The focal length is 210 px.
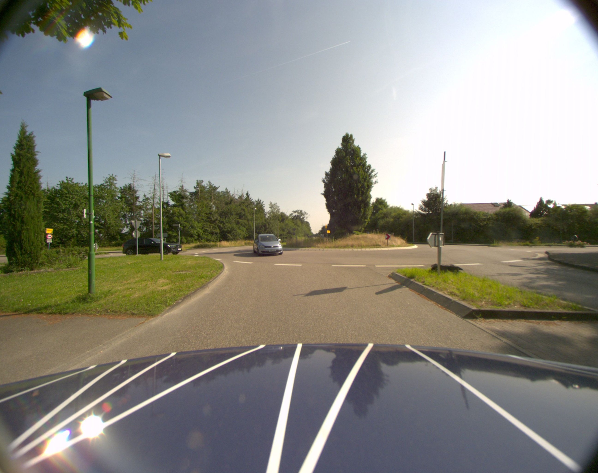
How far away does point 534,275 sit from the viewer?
8080 millimetres

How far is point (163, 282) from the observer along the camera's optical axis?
274 inches

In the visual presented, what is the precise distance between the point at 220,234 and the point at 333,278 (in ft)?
158

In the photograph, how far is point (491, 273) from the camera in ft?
27.9

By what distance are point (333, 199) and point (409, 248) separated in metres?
8.78

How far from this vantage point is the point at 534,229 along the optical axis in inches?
1242

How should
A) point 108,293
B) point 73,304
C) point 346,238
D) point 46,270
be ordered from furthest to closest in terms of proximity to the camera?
point 346,238, point 46,270, point 108,293, point 73,304

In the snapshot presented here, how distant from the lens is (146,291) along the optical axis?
5.94 metres

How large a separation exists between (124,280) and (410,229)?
38985mm

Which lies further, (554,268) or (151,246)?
(151,246)

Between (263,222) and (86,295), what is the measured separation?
47139 mm

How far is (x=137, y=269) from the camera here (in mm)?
9920

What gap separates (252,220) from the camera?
57.4m

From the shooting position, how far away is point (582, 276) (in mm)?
7710

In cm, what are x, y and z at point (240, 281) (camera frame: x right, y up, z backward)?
(-217, -157, -769)

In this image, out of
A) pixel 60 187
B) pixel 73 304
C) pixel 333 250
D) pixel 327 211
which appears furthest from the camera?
pixel 60 187

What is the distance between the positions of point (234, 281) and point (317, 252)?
1037 centimetres

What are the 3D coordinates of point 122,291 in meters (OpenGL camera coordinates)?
(-5.14, -1.51, -6.08)

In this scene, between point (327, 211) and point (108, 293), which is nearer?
point (108, 293)

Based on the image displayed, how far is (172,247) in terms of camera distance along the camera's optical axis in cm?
1845

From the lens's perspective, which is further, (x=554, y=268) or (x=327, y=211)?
(x=327, y=211)

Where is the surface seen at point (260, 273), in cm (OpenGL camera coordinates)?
(-172, -151, -911)

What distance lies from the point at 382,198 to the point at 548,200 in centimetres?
2766
